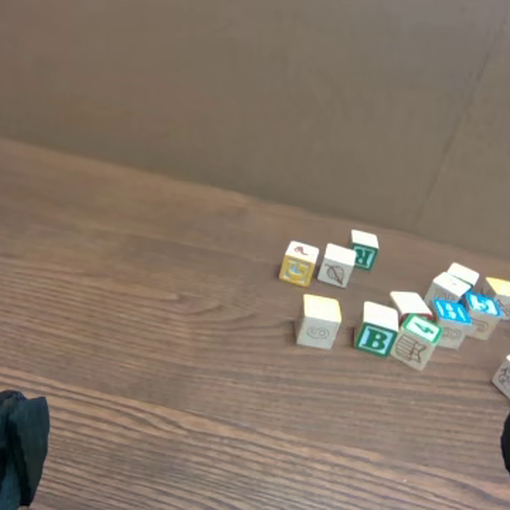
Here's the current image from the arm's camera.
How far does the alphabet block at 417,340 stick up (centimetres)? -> 3.2
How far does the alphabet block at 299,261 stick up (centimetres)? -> 3.0
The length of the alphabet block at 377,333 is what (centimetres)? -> 4.2
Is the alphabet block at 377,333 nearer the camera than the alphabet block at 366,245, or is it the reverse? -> alphabet block at 377,333
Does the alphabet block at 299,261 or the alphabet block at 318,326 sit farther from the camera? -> alphabet block at 299,261
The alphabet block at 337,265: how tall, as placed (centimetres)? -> 3.1
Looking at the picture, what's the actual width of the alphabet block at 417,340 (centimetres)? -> 3.1
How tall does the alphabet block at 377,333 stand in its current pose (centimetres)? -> 3.0
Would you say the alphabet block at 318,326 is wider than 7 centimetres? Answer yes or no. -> no
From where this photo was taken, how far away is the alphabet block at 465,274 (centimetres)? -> 48.8
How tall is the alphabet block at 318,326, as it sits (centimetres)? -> 3.1
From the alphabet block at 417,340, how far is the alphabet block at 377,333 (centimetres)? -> 3.2
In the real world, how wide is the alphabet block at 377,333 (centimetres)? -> 2.9
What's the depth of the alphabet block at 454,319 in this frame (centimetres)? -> 40.4
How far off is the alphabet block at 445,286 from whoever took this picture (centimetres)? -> 45.4
